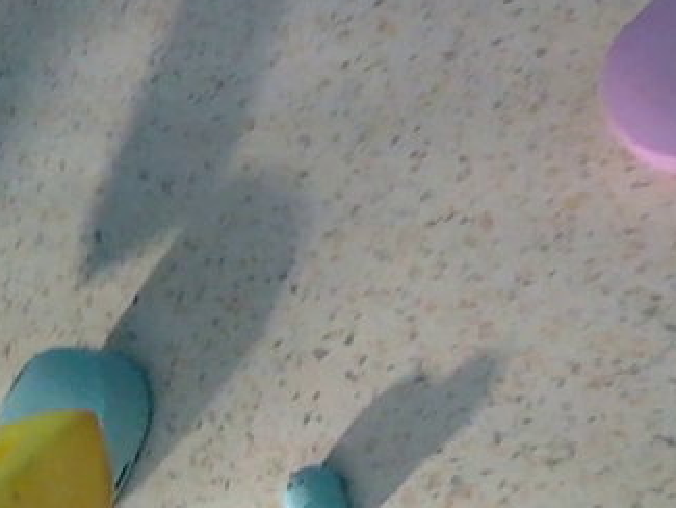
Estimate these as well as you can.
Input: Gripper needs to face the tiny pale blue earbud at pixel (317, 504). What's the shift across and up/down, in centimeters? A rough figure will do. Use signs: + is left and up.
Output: [+3, -10]
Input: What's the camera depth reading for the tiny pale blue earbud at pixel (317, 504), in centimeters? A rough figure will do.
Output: 21
